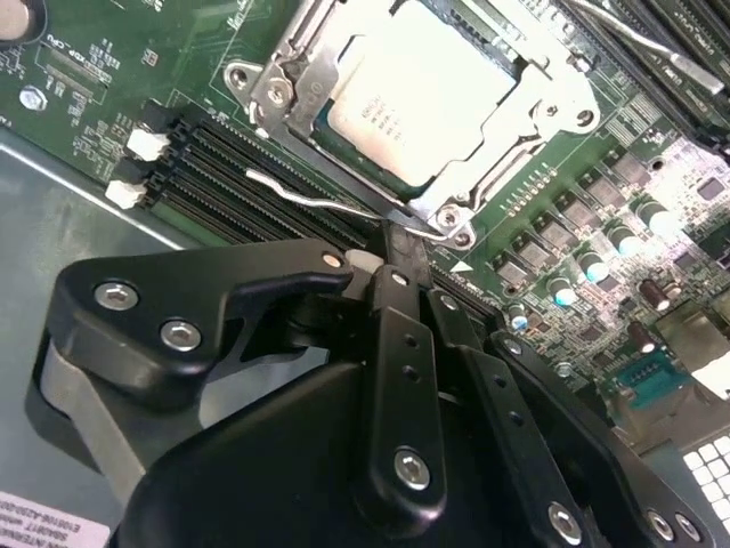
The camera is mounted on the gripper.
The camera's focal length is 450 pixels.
How far is the motherboard at column 114, row 67 from me, looking through this camera (centimeters)? Just the number.
14.2

Who's farther from the camera here, point column 342, row 476 or the cpu at column 420, row 101?
cpu at column 420, row 101

From the camera's point of view, is point column 24, row 101 or point column 649, row 348 farther away?
point column 649, row 348

I want the one farther from the camera, point column 120, row 446 or point column 316, row 137.
point column 316, row 137

Identify whichever of point column 47, row 432 and point column 456, row 248 lies farther from the camera.
point column 456, row 248

